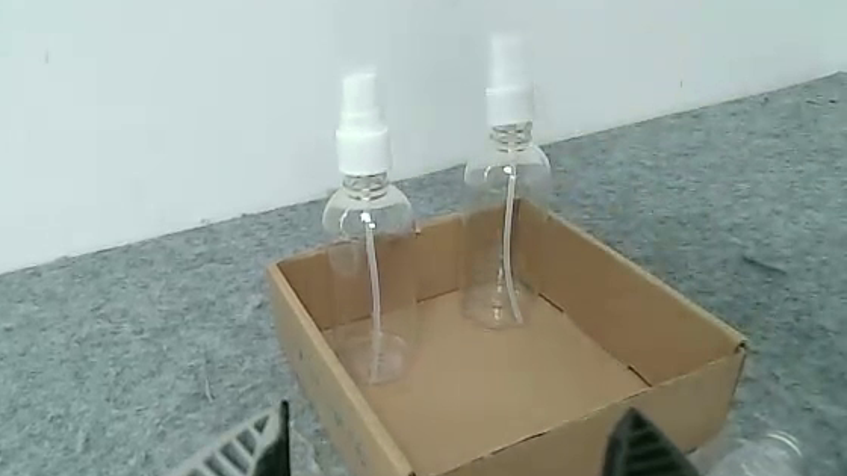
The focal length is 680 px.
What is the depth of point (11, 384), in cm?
35.8
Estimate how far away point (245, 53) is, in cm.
44.8
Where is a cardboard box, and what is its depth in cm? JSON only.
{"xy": [567, 437], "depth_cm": 25.2}
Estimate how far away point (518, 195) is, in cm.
36.0
